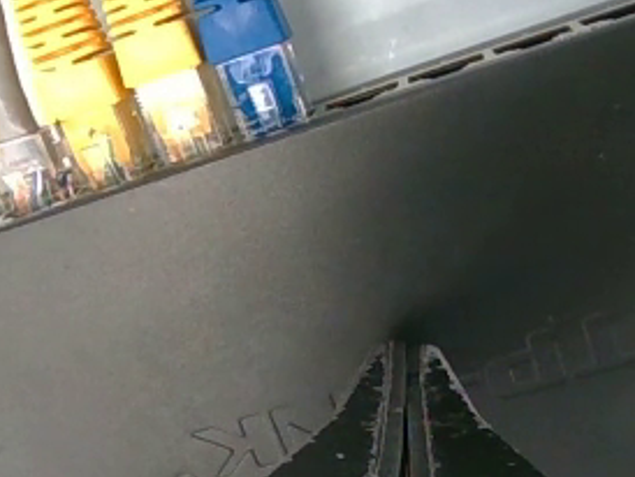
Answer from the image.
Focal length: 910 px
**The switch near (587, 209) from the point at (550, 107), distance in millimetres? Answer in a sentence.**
I'd say 16 mm.

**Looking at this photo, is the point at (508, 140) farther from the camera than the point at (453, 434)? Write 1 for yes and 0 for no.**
1

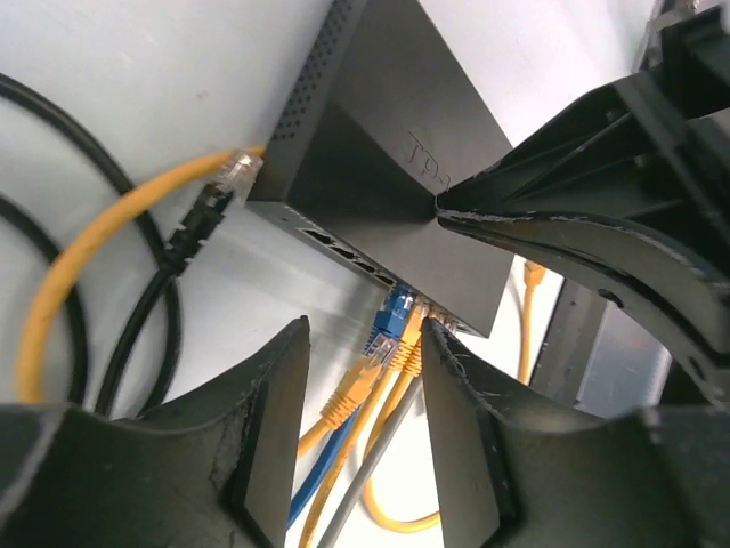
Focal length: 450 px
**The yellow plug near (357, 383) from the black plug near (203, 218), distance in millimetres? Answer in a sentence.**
I'd say 89 mm.

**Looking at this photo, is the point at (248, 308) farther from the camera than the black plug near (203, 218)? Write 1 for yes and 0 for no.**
1

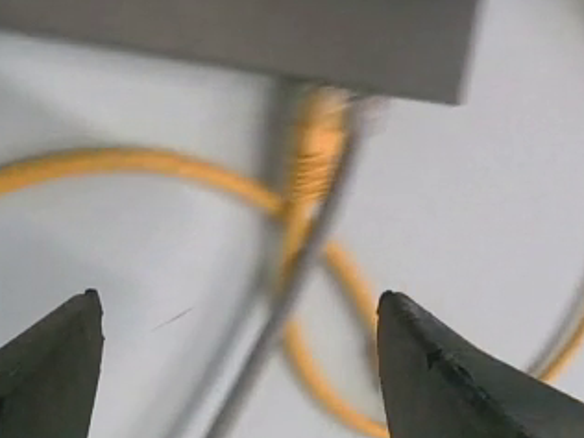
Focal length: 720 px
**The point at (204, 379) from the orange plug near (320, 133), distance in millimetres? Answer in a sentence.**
I'd say 82 mm.

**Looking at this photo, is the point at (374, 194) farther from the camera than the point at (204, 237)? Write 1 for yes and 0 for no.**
1

